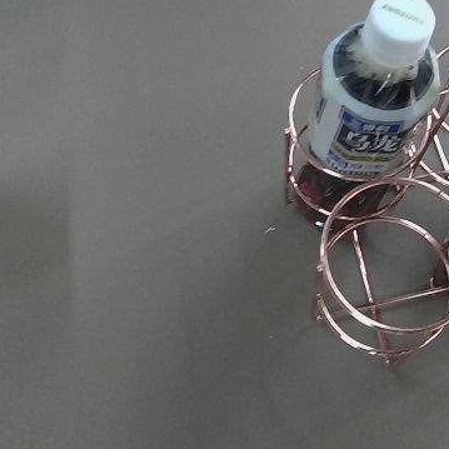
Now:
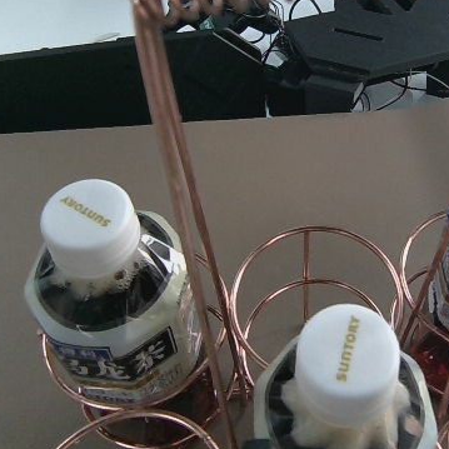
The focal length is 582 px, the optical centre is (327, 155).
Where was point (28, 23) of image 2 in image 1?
out of view
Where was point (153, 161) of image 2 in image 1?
[261, 2]
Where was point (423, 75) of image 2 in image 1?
out of view
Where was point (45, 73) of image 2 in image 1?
out of view
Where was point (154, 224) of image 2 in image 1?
hidden
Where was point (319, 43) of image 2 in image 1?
out of view
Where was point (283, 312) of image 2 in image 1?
hidden
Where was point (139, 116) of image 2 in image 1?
out of view
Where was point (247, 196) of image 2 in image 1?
hidden
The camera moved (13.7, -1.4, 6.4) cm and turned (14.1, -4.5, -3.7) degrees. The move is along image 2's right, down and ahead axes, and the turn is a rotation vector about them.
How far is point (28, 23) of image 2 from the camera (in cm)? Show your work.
In image 1: out of view, so can't triangulate
Depth ≈ 80.6 cm
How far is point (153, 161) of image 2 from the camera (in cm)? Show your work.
In image 1: (261, 2)
Lens distortion: small
Without the rotation = (261, 2) rotated by (-14.1, 4.5, 3.7) degrees = (314, 147)
Shift in x = 314 - 153 = 161 px
Pixels from centre = 314 - 327 = -13 px
Depth = (focal length × move right - pixels from centre × move ahead) / shift = (582 × 13.7 - (-13) × 6.4) / 161 = (7973.4 - (-83.2)) / 161 = 8056.6 / 161 = 50.0 cm
